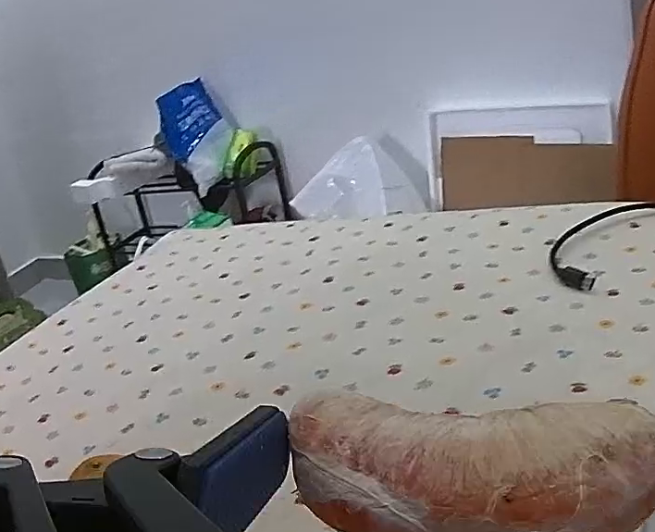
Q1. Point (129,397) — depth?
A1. 36.4 cm

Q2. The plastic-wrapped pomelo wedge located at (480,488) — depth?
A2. 10.1 cm

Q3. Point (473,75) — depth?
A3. 164.4 cm

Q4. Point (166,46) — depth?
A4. 202.1 cm

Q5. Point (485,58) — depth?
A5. 161.2 cm

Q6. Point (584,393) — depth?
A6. 27.5 cm

